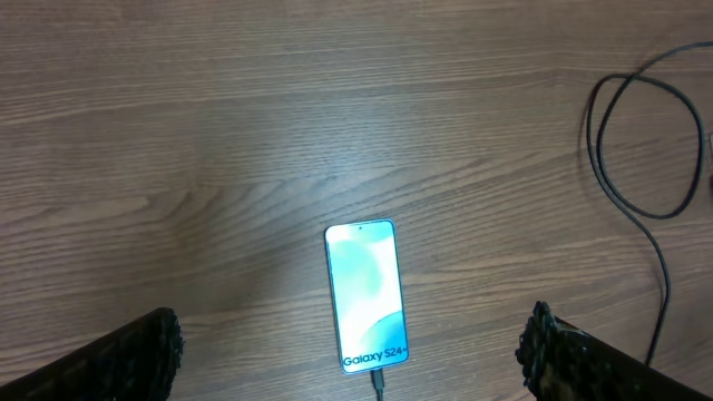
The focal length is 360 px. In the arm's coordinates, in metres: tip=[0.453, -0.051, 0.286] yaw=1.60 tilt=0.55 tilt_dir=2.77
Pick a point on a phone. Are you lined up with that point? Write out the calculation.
Phone: pixel (362, 260)
Spot straight below the gripper: (291, 244)
Gap right in the image ≈ 0.075 m
Gap up in the image ≈ -0.016 m
Image right, in the arm's axes = (cos(yaw), sin(yaw)) = (cos(1.60), sin(1.60)) = (-0.029, 1.000)
Image up, in the arm's axes = (-sin(yaw), cos(yaw)) = (-1.000, -0.029)
Move = gap right × image right + gap up × image up = 0.075 × (-0.029, 1.000) + (-0.016) × (-1.000, -0.029) = (0.014, 0.075) m
New position = tip + move = (0.453, -0.051) + (0.014, 0.075) = (0.467, 0.024) m
Length of the move = √(0.014² + 0.075²) = 0.076 m
Lined up (within 0.02 m)? 0.076 ≥ 0.02, so no
